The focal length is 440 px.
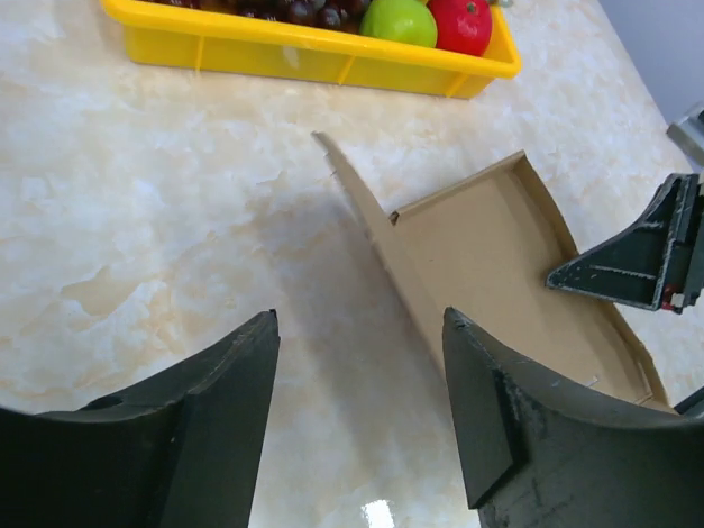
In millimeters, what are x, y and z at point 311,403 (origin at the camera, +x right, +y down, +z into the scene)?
(-28, 96, 302)

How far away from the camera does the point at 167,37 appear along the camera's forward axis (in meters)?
0.31

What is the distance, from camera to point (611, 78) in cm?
63.6

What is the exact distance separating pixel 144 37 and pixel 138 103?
4.6cm

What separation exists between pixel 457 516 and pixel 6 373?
0.30m

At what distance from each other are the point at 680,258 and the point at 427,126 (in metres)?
0.25

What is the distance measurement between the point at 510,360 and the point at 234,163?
11.45 inches

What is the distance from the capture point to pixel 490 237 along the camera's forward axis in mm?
394

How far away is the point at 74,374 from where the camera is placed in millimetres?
253

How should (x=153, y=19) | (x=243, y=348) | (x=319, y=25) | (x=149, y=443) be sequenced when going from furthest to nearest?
(x=319, y=25)
(x=153, y=19)
(x=243, y=348)
(x=149, y=443)

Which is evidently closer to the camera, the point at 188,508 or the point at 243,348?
the point at 188,508

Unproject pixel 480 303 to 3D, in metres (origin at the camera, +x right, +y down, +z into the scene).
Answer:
(0.111, 0.034, 0.378)

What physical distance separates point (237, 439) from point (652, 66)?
877mm

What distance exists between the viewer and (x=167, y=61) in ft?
1.10

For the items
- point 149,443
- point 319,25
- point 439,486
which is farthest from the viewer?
point 319,25

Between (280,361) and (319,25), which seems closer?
(280,361)

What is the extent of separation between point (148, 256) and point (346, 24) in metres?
0.28

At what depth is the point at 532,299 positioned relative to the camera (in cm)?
38.2

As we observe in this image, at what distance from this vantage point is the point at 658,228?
31.5 cm

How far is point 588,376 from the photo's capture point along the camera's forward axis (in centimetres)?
37.0

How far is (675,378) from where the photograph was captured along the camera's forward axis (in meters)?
0.47

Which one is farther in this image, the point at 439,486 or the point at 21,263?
the point at 439,486

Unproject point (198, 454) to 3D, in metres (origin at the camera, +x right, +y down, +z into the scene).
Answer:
(-0.027, 0.034, 0.078)
